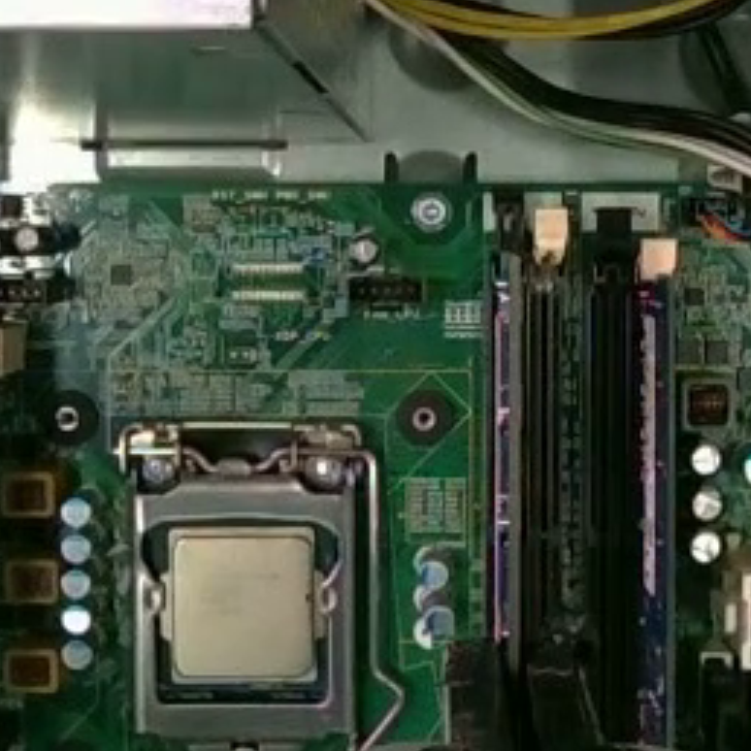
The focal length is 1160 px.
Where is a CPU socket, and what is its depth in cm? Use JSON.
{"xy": [248, 571], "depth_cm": 23.6}
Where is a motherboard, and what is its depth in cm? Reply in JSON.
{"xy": [117, 490], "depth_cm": 24.2}
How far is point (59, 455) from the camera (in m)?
0.24
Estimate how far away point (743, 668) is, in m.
0.22
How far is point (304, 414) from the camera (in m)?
0.24
